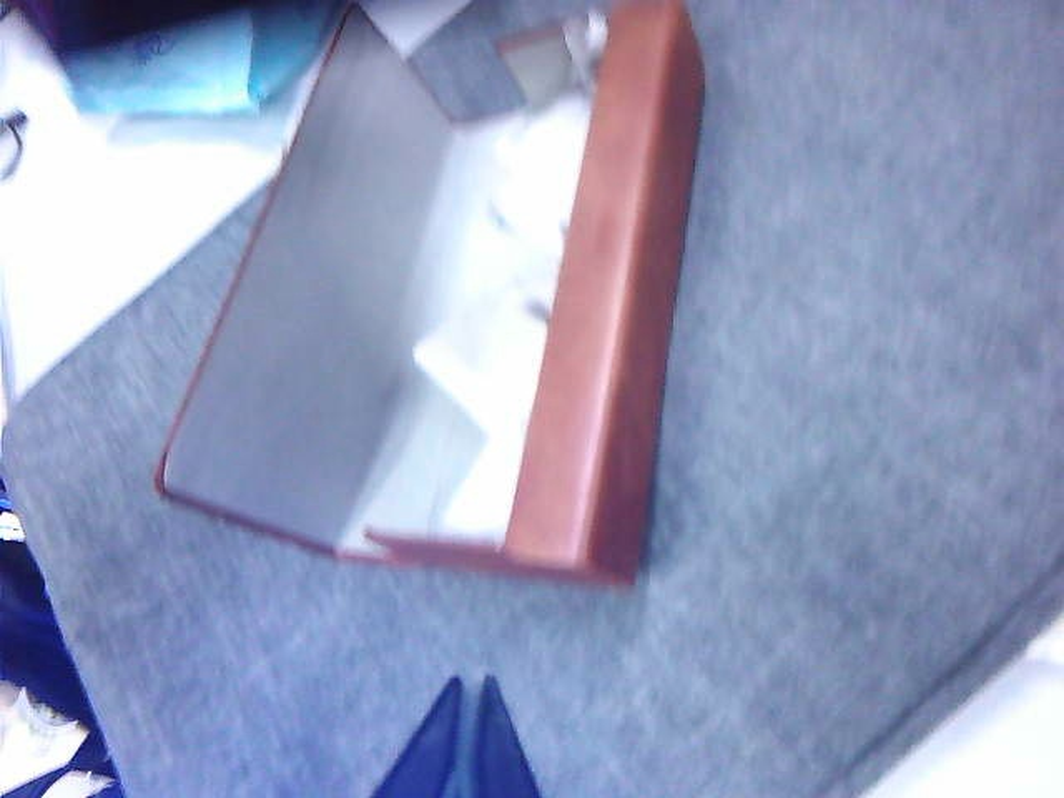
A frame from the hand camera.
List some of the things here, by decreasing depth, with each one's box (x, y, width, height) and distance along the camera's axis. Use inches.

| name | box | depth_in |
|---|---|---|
| white paper | [0, 12, 291, 385] | 14.3 |
| light blue plastic package | [63, 0, 279, 115] | 12.7 |
| brown cardboard box | [158, 2, 545, 582] | 8.0 |
| white paper | [864, 658, 200, 140] | 6.4 |

